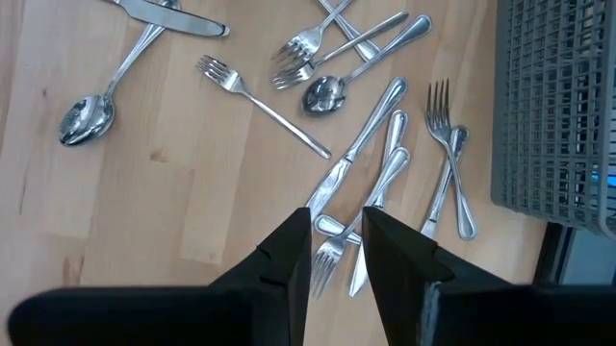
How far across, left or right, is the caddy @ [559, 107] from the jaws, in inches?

8.6 in to the right

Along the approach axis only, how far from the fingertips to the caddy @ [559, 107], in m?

Around 0.188 m

